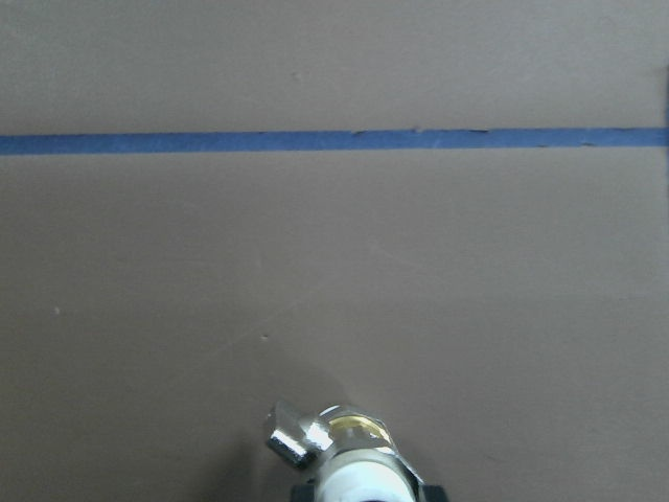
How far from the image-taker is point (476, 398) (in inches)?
9.50

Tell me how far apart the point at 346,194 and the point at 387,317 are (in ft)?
0.213

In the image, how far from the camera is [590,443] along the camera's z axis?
0.242 m

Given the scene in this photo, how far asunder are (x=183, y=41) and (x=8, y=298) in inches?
6.00

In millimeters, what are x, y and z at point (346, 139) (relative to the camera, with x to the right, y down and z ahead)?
(6, -58, 245)

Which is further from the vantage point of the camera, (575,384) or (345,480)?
(575,384)

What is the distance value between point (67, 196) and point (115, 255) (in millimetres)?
38

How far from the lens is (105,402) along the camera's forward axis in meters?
0.233

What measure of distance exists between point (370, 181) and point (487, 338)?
3.85 inches

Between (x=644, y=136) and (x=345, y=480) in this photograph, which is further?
(x=644, y=136)

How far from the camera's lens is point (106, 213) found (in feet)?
0.781

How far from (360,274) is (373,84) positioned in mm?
97

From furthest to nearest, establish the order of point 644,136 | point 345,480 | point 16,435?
point 644,136, point 16,435, point 345,480

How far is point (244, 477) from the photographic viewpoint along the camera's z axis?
23.4 centimetres

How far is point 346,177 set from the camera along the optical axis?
0.800 ft

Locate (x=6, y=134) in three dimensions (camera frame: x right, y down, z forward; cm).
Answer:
(-16.1, -5.9, 23.8)

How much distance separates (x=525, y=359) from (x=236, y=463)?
15.1cm

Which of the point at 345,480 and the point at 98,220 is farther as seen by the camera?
the point at 98,220

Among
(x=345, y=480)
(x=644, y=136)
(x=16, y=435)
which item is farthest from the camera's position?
(x=644, y=136)

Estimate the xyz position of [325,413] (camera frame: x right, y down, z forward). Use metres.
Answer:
(-0.005, 0.077, 0.235)

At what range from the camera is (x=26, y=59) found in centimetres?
24.0

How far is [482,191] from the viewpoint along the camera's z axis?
0.247 meters

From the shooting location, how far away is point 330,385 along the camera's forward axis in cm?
23.8
